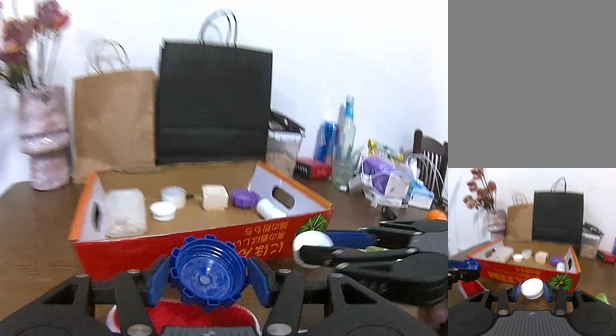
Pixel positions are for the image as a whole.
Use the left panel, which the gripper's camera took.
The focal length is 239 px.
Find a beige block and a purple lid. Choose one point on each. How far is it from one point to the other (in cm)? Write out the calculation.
Beige block: pixel (214, 197), depth ≈ 41.6 cm
Purple lid: pixel (244, 197), depth ≈ 43.3 cm
Difference across the image ≈ 5.6 cm
Depth difference = 43.3 - 41.6 = 1.7 cm
Distance = √(difference across the image² + depth difference²) = √(5.6² + 1.7²) = 5.9 cm
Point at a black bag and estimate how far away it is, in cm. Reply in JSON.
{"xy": [215, 101], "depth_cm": 48.0}
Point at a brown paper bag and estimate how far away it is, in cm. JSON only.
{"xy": [116, 117], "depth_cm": 48.3}
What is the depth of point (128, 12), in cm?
42.4
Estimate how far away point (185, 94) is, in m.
0.461
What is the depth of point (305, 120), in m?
0.660
